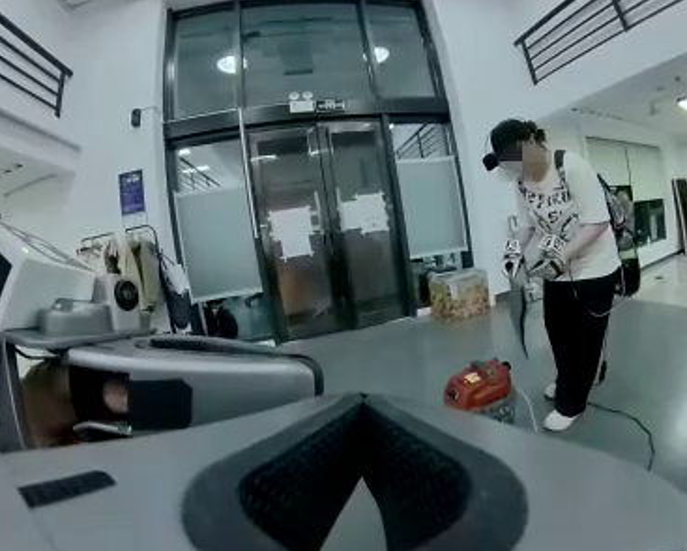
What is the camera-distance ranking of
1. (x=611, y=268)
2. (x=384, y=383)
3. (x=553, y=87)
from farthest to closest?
(x=553, y=87) → (x=384, y=383) → (x=611, y=268)

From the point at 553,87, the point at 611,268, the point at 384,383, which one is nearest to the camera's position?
the point at 611,268

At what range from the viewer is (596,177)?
969 mm

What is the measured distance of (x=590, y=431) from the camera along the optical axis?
3.483ft

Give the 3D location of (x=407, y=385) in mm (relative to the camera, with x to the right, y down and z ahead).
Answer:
(463, 818, 2013)

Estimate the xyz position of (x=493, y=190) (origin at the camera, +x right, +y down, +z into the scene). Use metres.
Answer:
(1.907, -1.080, 3.240)

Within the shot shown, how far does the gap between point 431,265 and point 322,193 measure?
5.469ft

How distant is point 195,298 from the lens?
3.19 metres

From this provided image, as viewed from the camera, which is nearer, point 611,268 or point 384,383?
point 611,268

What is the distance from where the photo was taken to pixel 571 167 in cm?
98.8

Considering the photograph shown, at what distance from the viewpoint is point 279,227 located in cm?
323.0

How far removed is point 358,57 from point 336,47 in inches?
12.93

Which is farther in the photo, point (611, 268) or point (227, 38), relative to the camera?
point (227, 38)

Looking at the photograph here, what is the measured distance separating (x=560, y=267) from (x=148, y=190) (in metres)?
3.53

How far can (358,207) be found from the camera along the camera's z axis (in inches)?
130.73

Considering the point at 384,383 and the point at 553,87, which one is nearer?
the point at 384,383

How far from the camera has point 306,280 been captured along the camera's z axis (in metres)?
3.34

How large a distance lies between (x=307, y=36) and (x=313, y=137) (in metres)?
1.54

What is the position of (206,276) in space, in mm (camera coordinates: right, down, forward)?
(-1599, 22, 3184)

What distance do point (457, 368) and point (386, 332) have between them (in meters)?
1.18

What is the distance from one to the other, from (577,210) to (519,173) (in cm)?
32.5

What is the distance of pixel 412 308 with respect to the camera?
11.554 feet

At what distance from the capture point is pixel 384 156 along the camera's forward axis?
10.836 feet
